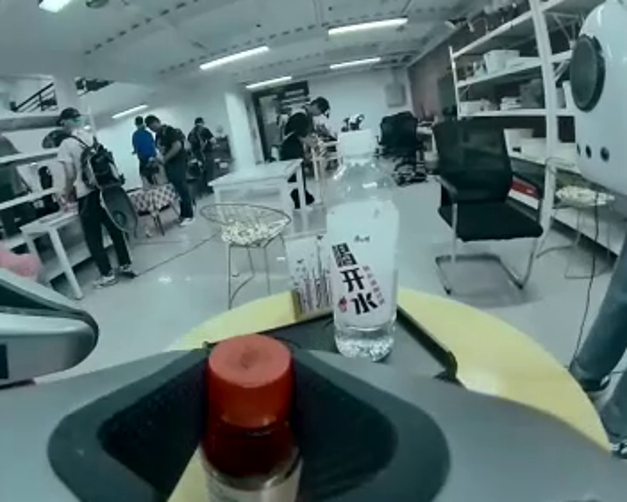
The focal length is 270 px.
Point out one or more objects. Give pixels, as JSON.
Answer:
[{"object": "tall clear water bottle", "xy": [363, 279]}, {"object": "pale label", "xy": [256, 501]}]

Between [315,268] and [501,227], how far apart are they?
1.412 metres

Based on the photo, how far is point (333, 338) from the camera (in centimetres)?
32.2

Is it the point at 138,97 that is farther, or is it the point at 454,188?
the point at 138,97

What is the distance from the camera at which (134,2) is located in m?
1.853

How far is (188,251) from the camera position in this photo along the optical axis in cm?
281.3

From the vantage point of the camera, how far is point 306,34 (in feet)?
13.110

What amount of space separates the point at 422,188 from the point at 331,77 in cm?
289.6

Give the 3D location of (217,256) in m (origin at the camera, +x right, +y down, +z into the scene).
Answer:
(-0.964, 0.066, 2.601)

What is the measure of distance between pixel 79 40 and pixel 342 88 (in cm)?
470.1

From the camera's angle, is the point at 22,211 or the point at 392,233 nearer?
the point at 392,233

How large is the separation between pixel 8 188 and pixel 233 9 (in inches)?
141.25

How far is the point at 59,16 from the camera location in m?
1.443

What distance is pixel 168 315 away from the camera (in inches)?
68.60

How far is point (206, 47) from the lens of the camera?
12.057ft

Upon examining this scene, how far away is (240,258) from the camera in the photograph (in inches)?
97.12

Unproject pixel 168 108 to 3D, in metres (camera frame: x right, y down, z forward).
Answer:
(-2.644, -2.708, 4.140)
